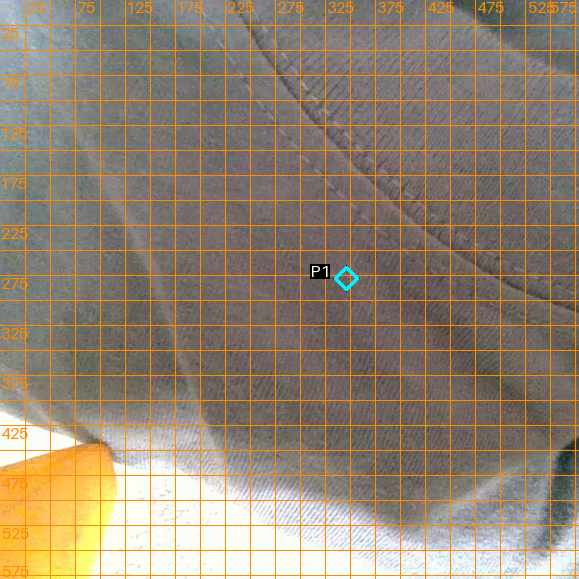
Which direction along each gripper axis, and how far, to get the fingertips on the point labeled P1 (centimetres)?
left: 0.0, up: 3.3 and forward: 1.7
